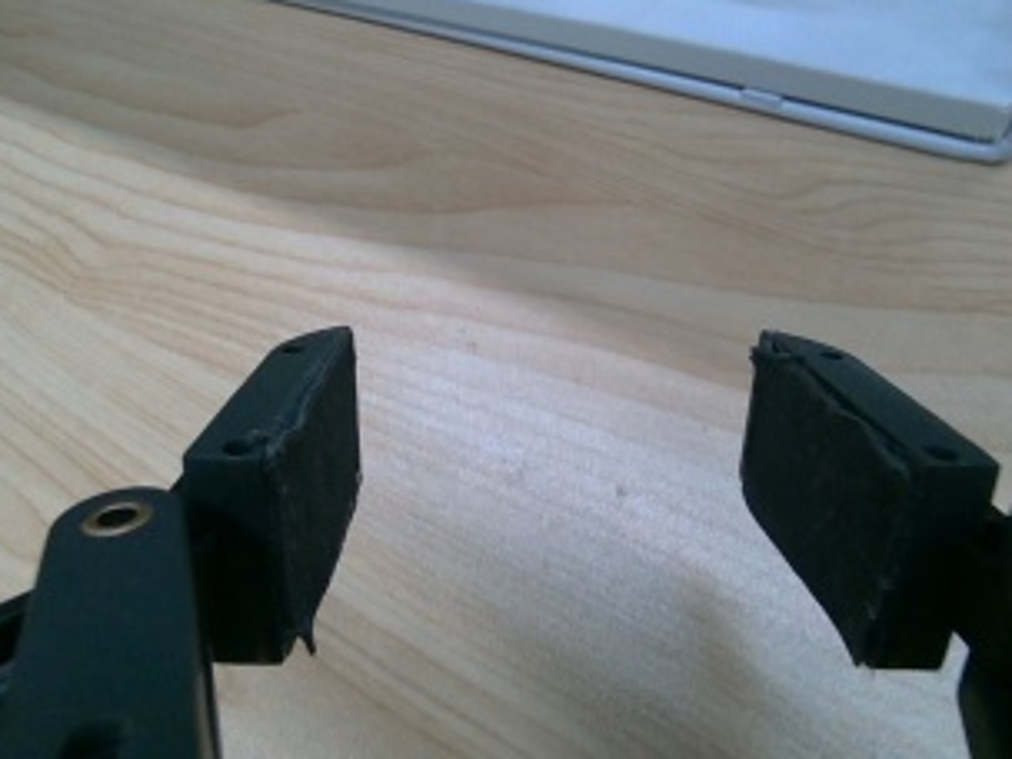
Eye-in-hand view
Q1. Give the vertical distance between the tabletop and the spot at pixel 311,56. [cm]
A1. 0.0 cm

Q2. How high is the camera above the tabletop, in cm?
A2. 12.6 cm

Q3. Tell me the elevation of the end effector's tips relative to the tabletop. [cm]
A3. 3.0 cm

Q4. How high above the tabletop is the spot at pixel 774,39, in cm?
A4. 1.6 cm

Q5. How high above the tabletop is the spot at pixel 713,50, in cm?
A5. 1.5 cm

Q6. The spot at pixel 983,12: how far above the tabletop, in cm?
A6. 1.6 cm

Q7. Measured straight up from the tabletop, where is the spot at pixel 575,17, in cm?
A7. 1.6 cm

